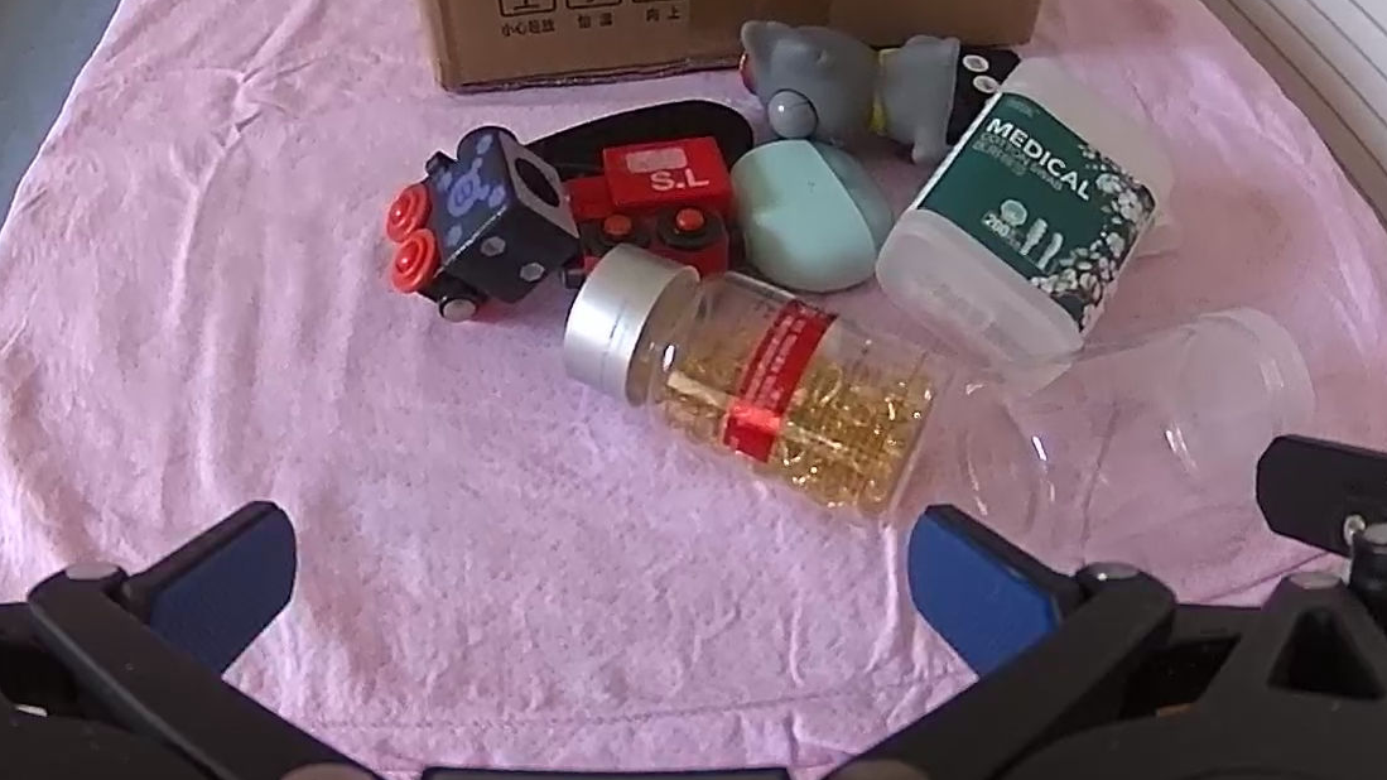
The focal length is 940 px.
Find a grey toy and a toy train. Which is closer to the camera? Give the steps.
Grey toy: pixel (828, 87), depth ≈ 29.2 cm
Toy train: pixel (491, 218), depth ≈ 24.5 cm
Depths: 24.5 < 29.2
Closer to the camera: toy train
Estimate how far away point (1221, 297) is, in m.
0.275
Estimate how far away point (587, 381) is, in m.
0.243
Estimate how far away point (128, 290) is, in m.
0.294
